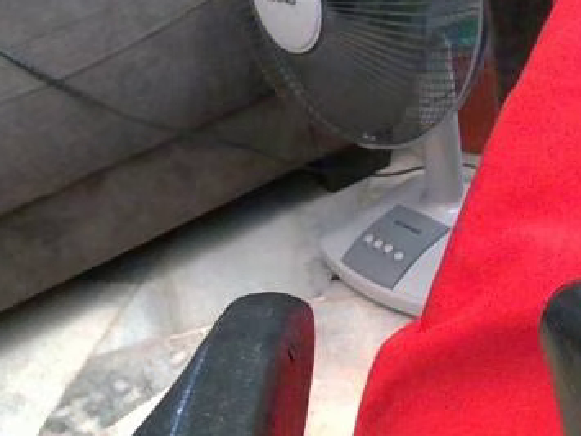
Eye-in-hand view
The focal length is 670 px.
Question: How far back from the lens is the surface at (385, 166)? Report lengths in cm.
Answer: 109.0 cm

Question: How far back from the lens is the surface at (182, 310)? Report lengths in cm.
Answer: 91.0 cm

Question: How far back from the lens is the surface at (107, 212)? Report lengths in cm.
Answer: 87.7 cm

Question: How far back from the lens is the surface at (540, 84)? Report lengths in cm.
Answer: 34.7 cm

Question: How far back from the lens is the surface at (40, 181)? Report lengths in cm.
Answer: 80.2 cm

